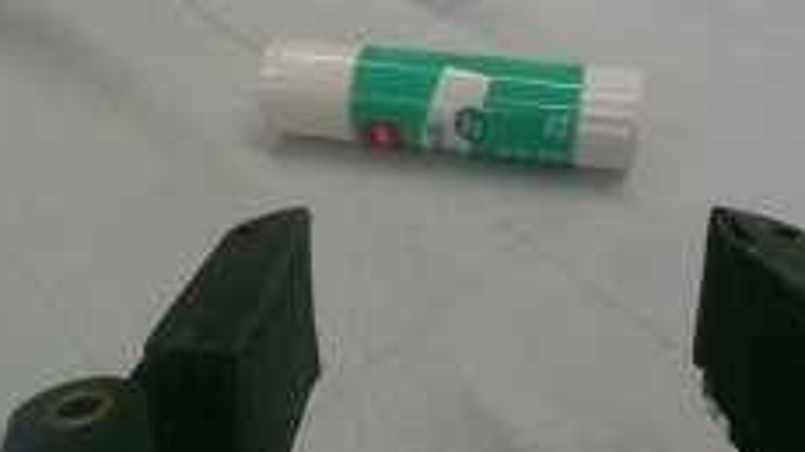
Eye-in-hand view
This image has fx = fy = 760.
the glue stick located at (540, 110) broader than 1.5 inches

No.

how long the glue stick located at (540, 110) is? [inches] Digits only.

3.8

